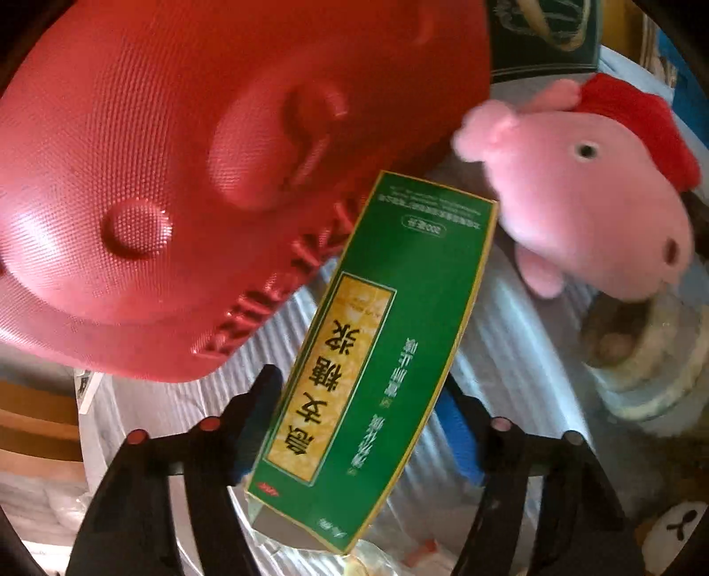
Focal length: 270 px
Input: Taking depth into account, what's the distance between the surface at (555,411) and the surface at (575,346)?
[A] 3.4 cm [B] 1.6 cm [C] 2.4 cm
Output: [A]
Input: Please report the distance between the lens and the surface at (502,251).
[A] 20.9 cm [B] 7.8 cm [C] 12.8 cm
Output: [C]
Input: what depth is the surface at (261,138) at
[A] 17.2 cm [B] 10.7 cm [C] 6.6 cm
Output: [C]
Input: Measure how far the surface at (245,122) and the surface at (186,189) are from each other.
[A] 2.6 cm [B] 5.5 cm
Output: [A]
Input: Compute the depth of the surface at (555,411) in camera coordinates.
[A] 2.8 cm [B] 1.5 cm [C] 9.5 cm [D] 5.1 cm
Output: [C]
